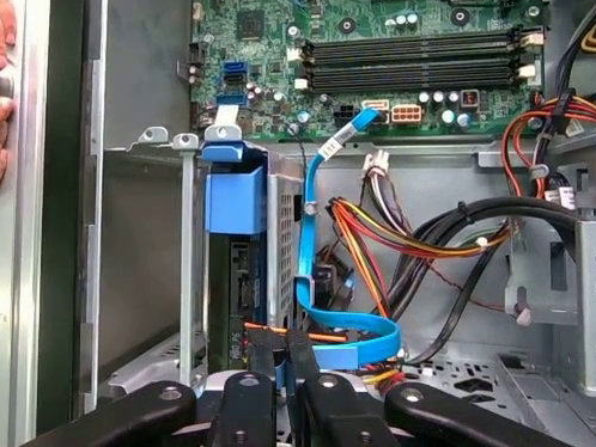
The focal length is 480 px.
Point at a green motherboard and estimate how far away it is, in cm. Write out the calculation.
Position in the image: (328, 37)
Edge pixels: (193, 7), (542, 7)
Apparent size = 542 − 193 = 349 px
Physical size ≈ 24.5 cm
Depth = focal length × physical size ÷ apparent size = 480 × 24.5 ÷ 349 = 33.7 cm
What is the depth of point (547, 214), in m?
0.228
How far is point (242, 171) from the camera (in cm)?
21.5
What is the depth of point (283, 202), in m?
0.235
